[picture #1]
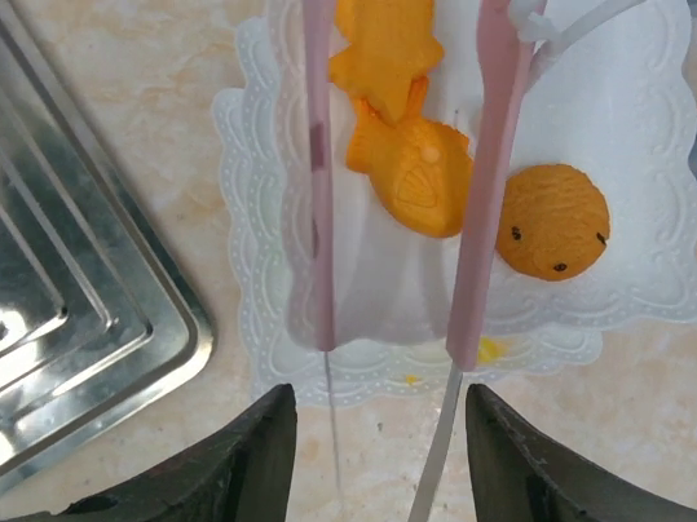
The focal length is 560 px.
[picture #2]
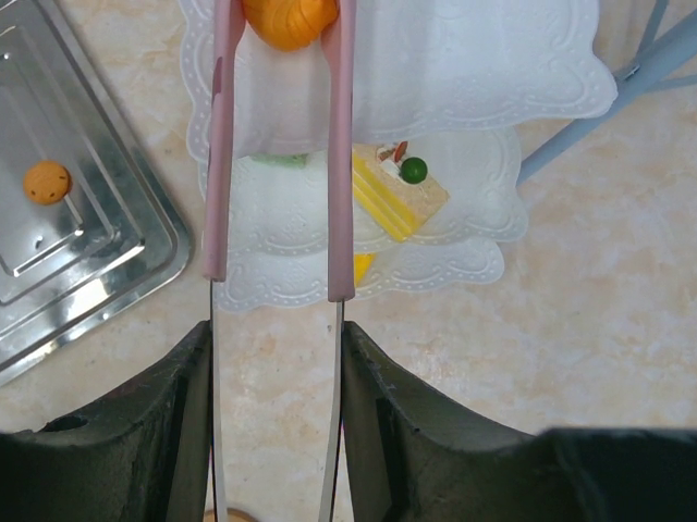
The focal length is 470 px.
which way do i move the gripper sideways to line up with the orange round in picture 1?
right
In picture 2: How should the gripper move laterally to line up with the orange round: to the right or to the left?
left
